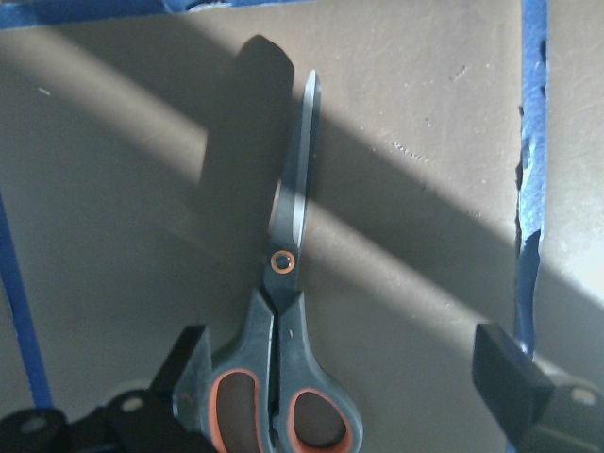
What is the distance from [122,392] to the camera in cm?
21.7

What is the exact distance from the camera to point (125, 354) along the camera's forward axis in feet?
0.695

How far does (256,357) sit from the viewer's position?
195 mm

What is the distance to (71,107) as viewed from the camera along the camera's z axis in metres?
0.187

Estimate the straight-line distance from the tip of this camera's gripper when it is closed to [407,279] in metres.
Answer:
0.053

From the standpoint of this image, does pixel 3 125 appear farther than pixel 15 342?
No

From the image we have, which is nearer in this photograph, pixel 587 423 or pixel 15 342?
pixel 587 423

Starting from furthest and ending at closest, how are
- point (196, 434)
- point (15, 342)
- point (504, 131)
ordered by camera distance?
1. point (15, 342)
2. point (504, 131)
3. point (196, 434)

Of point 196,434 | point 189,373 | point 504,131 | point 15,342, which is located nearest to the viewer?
point 196,434

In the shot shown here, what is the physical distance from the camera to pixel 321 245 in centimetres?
19.6

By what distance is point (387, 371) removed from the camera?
209mm

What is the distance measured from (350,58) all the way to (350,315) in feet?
0.368

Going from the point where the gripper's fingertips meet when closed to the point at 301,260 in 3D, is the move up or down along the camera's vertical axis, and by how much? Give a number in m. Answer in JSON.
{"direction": "up", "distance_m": 0.023}

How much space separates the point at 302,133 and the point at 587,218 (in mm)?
128

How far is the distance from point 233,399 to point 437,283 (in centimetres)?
11.0

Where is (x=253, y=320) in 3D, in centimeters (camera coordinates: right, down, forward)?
(-2.5, 4.2, 19.3)

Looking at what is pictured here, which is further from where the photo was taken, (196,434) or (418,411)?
(418,411)

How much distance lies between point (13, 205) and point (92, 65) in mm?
73

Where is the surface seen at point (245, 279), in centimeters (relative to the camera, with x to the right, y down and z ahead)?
(-2.9, 2.5, 20.1)

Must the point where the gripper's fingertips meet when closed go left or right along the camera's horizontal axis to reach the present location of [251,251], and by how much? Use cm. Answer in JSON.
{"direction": "left", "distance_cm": 3.7}

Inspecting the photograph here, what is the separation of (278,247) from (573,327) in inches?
5.49

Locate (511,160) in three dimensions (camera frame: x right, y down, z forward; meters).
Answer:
(0.085, -0.027, 0.185)

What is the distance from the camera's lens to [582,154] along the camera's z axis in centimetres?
18.4

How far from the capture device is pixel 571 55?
0.176 m

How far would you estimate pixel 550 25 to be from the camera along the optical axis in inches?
6.82

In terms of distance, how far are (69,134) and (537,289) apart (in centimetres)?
21.7

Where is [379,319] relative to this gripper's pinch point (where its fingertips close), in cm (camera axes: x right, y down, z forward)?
(2.1, 0.5, 4.4)
